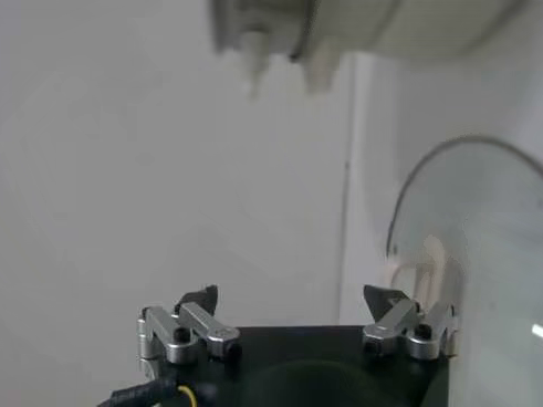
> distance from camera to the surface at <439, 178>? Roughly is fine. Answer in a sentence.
It's 14 inches away.
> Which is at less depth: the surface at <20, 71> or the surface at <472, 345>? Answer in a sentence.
The surface at <472, 345> is nearer.
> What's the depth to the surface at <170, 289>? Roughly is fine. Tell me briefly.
Roughly 26 inches.
